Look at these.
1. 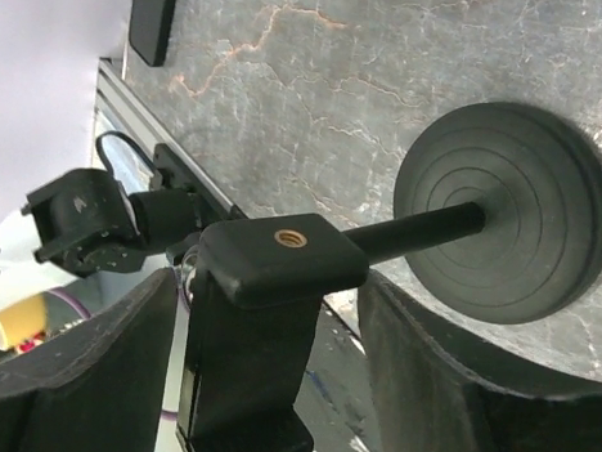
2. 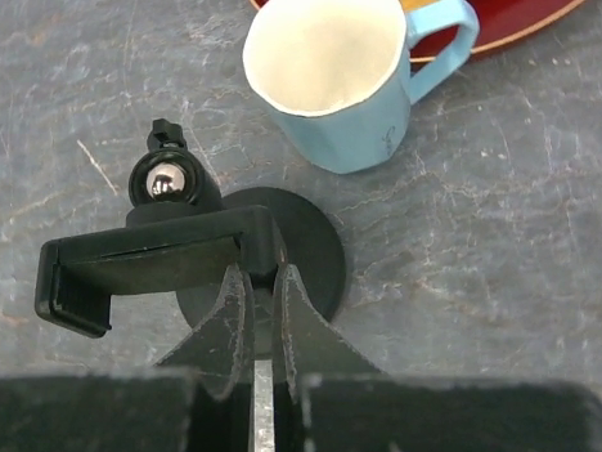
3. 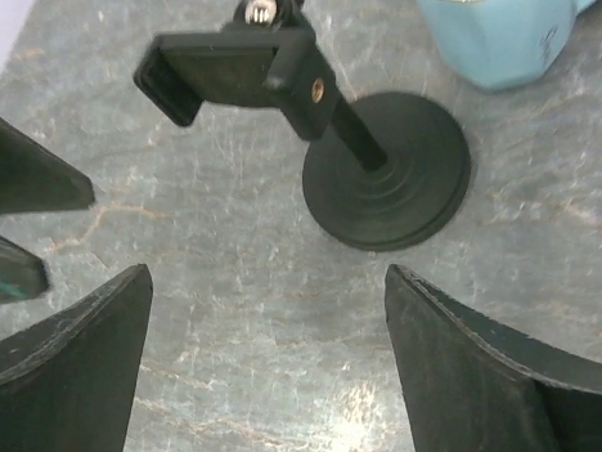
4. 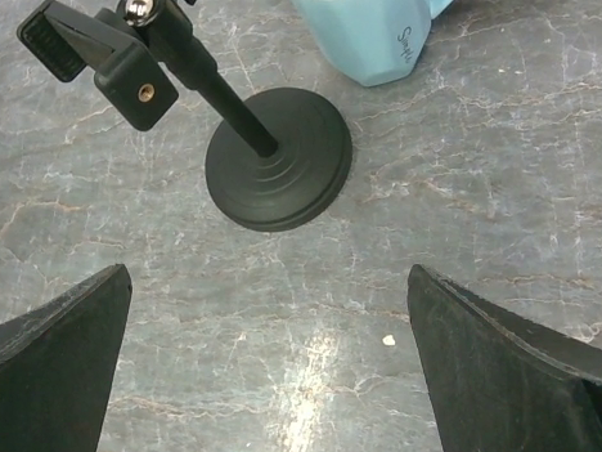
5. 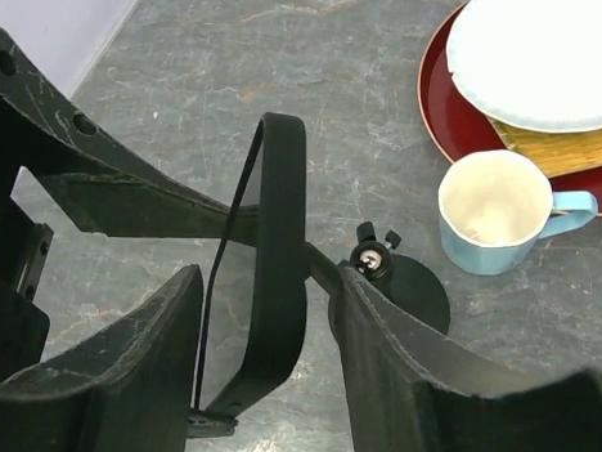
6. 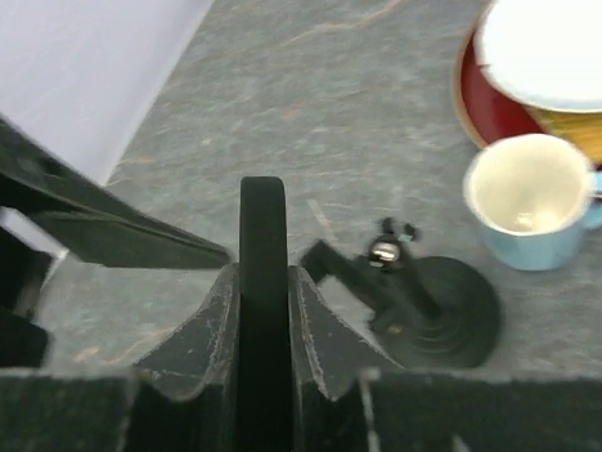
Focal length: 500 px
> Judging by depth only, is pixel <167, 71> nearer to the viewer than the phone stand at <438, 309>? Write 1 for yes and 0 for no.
0
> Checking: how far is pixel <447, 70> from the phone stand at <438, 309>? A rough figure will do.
29 cm
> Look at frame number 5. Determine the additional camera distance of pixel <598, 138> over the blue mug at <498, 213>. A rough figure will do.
About 9 cm.
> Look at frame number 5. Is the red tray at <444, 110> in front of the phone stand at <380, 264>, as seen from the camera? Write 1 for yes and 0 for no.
0
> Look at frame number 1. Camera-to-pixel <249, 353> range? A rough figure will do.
It's 13 cm away.
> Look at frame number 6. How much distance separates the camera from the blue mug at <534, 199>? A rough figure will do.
Maybe 37 cm.
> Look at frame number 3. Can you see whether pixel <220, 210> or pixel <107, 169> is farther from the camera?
Pixel <107, 169> is the more distant one.
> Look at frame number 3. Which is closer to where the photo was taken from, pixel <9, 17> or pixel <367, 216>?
pixel <367, 216>
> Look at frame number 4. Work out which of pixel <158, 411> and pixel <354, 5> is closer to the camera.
Pixel <354, 5> is nearer the lens.
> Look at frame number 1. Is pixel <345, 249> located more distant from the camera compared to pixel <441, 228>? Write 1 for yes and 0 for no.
0
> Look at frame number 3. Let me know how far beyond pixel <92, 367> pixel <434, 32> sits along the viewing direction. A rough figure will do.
by 19 cm
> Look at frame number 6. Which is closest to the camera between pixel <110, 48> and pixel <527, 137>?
Pixel <527, 137> is closer.
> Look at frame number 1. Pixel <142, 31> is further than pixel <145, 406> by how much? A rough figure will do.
42 cm farther.
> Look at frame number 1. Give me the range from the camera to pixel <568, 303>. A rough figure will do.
Estimated at 24 cm.
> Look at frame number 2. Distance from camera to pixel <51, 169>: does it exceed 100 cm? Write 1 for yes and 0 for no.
0
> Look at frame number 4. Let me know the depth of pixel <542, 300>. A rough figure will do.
29 cm, roughly.
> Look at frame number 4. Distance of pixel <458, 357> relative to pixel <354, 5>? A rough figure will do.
approx 22 cm
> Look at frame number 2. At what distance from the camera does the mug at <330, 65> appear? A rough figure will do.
Roughly 24 cm.
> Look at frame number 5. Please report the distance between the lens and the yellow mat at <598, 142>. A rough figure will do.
About 48 cm from the camera.
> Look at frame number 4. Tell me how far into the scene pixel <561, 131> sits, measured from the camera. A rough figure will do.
The depth is 31 cm.
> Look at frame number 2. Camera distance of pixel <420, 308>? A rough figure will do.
31 cm, roughly.
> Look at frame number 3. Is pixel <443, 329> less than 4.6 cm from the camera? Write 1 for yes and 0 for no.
0
